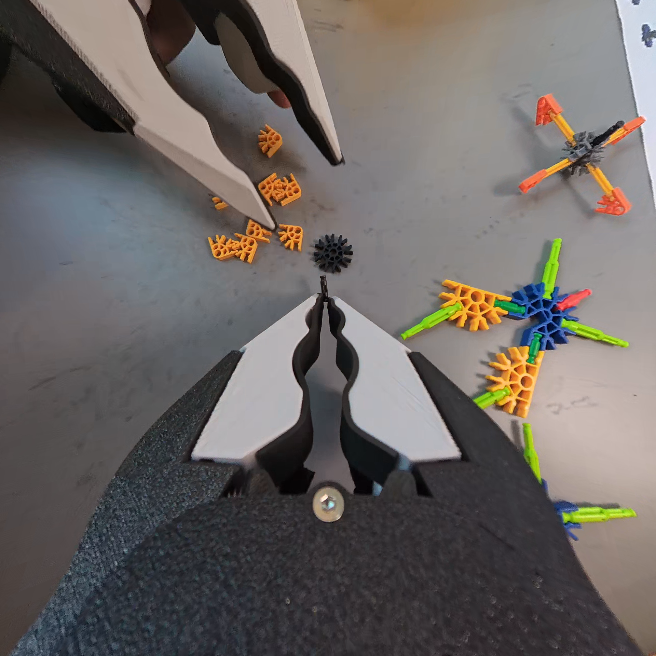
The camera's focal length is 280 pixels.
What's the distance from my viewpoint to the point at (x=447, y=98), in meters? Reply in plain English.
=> From the lens, the point at (x=447, y=98) is about 0.175 m away.
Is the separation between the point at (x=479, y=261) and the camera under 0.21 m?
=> yep
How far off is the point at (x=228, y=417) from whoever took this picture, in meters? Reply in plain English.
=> Measured from the camera, the point at (x=228, y=417) is 0.073 m away.
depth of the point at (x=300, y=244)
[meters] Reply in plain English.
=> The point at (x=300, y=244) sits 0.163 m from the camera.
